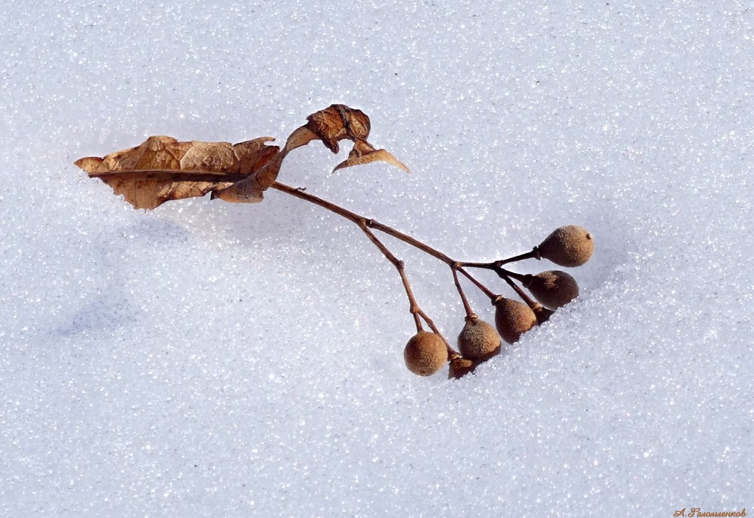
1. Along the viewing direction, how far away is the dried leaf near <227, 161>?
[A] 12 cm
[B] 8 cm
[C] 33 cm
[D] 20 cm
[D] 20 cm
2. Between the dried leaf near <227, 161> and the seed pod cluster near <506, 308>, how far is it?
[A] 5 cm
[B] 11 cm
[A] 5 cm
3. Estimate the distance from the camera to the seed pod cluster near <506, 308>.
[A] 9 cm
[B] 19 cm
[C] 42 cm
[B] 19 cm
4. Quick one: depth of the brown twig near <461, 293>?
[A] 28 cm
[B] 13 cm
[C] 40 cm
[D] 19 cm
[D] 19 cm
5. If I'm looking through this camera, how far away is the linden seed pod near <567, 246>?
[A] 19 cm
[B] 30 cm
[A] 19 cm
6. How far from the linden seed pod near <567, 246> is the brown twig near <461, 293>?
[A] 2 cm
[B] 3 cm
[A] 2 cm
